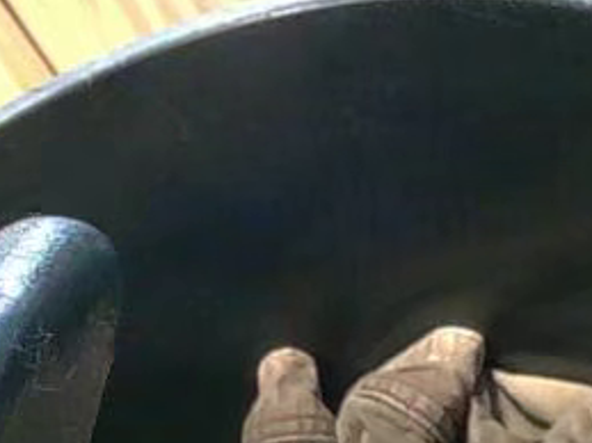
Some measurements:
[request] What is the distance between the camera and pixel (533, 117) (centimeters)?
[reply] 23.1
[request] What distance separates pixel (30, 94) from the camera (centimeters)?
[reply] 27.2
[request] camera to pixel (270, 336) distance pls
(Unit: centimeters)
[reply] 33.3
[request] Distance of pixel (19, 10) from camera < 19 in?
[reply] no
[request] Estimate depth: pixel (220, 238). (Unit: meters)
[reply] 0.307
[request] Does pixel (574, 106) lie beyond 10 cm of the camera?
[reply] yes
